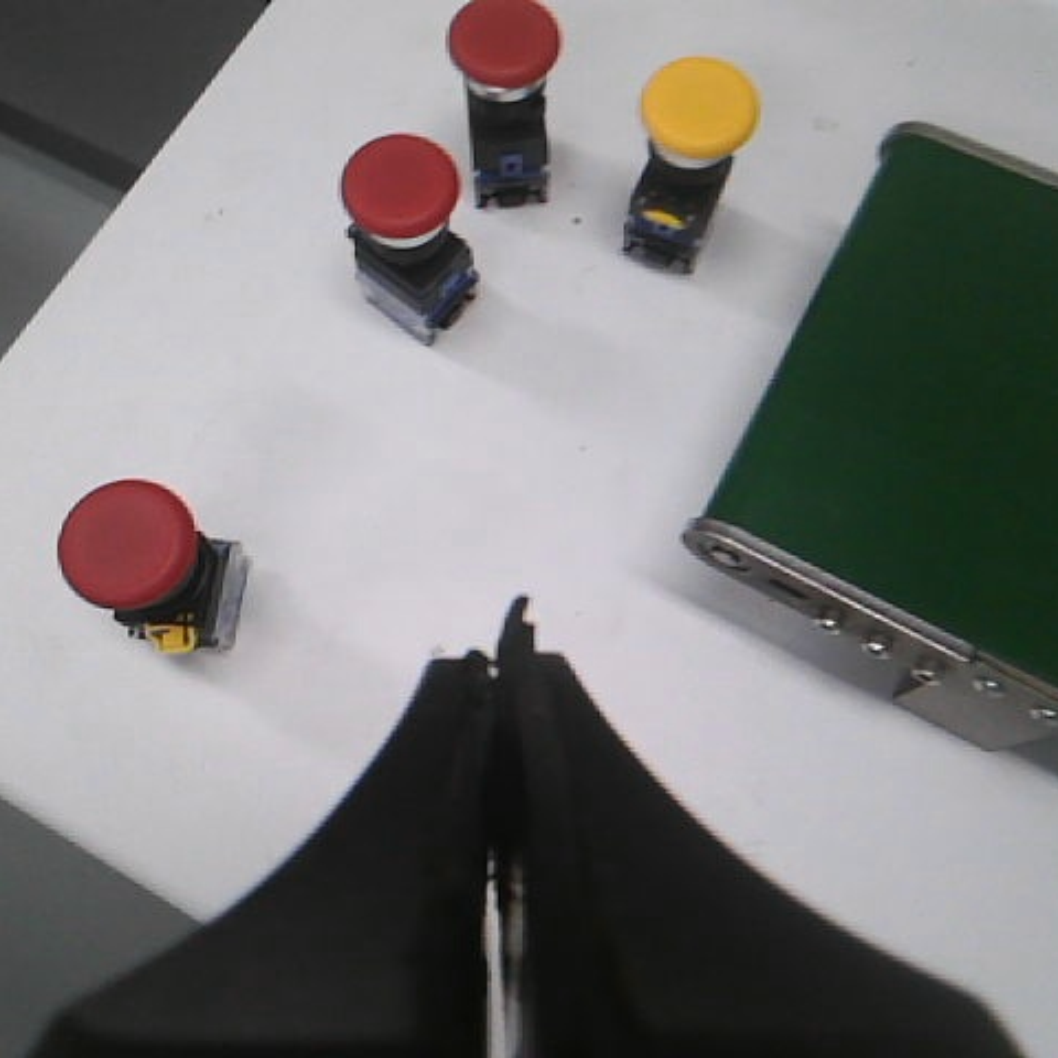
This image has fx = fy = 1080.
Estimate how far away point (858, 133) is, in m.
0.432
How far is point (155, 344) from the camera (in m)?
0.410
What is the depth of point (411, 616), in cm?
37.1
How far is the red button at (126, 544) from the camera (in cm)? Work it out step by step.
Actual span ≈ 3.7 cm
Edge pixels: (63, 566), (193, 523)
Apparent span = √((193 − 63)² + (566 − 523)²) = 137 px
Depth = focal length × actual span / apparent span = 1080 × 3.7 / 137 = 29.2 cm
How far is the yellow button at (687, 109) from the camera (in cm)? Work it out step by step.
Actual span ≈ 3.7 cm
Edge pixels: (642, 109), (759, 109)
Apparent span = 759 − 642 = 117 px
Depth = focal length × actual span / apparent span = 1080 × 3.7 / 117 = 34.2 cm
